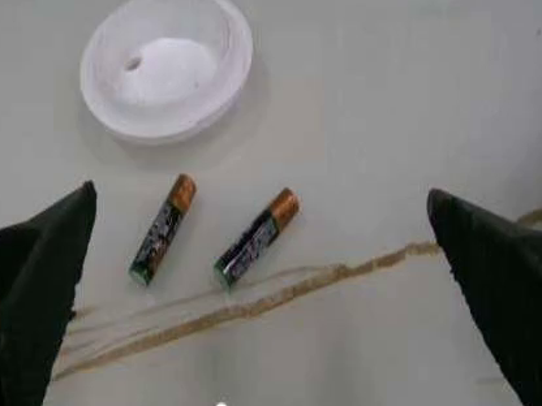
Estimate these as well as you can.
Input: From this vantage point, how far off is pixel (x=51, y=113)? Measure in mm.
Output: 208 millimetres.
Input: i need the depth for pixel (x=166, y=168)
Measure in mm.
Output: 187 millimetres.
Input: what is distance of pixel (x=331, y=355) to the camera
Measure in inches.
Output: 5.8 inches.
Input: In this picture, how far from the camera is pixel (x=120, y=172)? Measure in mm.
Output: 188 millimetres.
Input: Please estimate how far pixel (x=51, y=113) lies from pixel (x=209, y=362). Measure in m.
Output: 0.136 metres.
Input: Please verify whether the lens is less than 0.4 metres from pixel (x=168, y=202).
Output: Yes.
